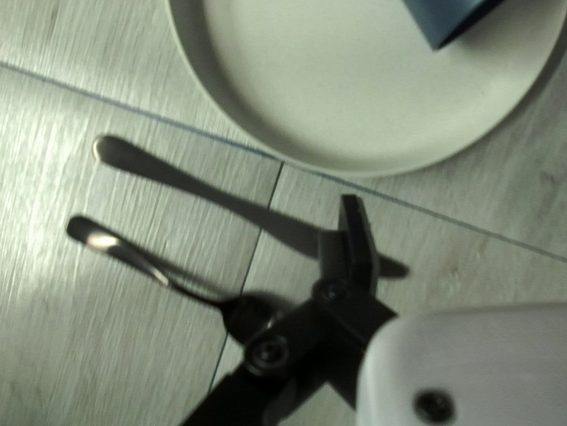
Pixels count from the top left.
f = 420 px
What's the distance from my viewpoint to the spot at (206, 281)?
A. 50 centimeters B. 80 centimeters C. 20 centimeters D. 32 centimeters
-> D
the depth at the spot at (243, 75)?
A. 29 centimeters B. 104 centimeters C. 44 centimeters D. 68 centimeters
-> A
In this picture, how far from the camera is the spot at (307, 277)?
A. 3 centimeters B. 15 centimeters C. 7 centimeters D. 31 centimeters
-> D
